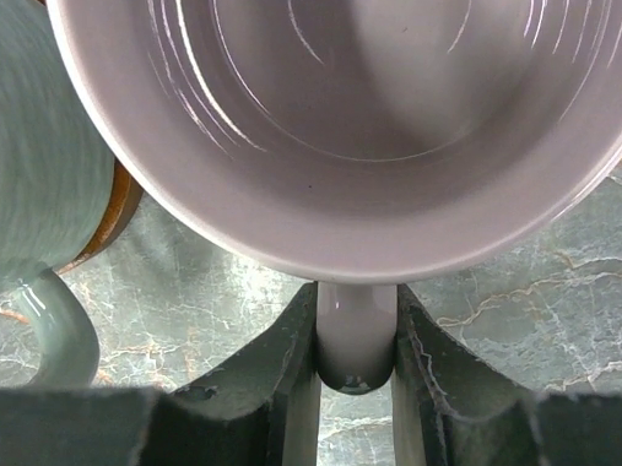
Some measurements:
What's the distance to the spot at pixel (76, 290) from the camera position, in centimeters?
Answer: 20.8cm
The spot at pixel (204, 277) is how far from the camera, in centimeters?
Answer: 19.5cm
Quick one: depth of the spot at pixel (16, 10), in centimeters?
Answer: 14.9cm
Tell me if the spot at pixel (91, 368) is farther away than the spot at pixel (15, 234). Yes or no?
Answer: yes
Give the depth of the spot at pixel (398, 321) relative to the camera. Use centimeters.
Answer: 11.5cm
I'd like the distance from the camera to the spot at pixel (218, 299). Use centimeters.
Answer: 19.7cm
